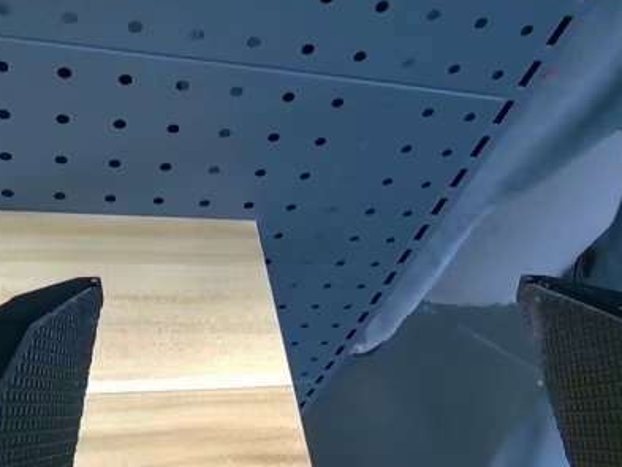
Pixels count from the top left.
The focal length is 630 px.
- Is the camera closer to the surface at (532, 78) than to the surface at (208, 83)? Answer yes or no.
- no
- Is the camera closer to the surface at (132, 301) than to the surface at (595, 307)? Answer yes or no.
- no
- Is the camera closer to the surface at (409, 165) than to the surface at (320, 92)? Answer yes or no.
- no
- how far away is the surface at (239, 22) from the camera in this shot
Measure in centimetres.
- About 26.4 cm.
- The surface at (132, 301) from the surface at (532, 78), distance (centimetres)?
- They're about 23.7 cm apart.
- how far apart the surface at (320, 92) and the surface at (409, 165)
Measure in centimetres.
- It comes to 9.1 cm.
